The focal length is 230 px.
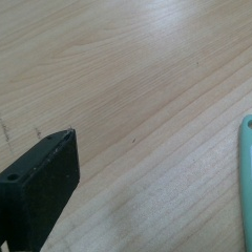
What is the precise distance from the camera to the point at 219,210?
122 mm

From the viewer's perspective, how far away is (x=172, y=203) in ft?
0.425

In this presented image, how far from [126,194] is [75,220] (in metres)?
0.033

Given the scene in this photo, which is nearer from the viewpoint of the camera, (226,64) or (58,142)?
(58,142)

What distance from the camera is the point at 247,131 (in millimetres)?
134

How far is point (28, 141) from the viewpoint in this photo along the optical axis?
169mm

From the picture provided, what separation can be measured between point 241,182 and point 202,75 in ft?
0.271

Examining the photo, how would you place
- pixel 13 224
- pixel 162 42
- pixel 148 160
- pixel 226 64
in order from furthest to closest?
pixel 162 42, pixel 226 64, pixel 148 160, pixel 13 224

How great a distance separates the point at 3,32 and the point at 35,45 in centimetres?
4.3

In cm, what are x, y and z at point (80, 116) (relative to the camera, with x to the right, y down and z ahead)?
(-3.3, -0.7, 17.1)

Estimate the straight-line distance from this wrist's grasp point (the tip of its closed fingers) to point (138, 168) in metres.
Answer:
0.042

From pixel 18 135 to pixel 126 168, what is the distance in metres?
0.085

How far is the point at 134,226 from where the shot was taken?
0.128m

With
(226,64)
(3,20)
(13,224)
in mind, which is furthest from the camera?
(3,20)

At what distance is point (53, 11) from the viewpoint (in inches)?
9.33

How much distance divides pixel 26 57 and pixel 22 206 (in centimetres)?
18.0

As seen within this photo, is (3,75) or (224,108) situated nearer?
(224,108)

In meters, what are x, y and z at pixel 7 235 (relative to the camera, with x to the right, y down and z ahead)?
(-0.033, 0.031, 0.067)

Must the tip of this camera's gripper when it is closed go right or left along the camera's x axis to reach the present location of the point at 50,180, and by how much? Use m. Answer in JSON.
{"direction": "left", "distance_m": 0.047}

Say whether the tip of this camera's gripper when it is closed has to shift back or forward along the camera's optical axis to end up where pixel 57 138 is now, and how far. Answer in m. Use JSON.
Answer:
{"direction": "back", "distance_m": 0.023}

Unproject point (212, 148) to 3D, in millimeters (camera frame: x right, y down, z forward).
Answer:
(55, 14, 140)

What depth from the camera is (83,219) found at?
136 millimetres

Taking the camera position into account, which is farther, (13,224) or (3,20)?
(3,20)

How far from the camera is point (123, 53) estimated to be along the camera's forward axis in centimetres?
19.3

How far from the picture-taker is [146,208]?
0.131 meters

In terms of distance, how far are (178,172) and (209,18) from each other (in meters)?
0.144

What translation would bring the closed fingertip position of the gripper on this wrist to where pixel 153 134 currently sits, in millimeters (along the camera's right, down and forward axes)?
(-4, 0, 42)
